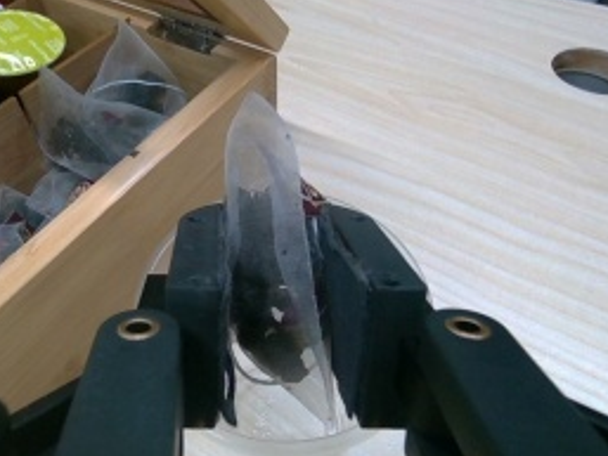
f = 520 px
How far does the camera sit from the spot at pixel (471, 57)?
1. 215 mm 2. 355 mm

2. 355 mm

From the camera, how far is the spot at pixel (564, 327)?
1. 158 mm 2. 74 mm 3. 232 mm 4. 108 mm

3. 232 mm

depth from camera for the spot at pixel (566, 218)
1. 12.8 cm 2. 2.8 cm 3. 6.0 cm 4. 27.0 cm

4. 27.0 cm

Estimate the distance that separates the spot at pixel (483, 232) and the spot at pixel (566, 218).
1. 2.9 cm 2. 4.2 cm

2. 4.2 cm

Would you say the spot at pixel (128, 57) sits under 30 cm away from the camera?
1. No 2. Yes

2. Yes

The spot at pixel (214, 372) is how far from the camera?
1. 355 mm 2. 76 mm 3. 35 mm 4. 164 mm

2. 76 mm

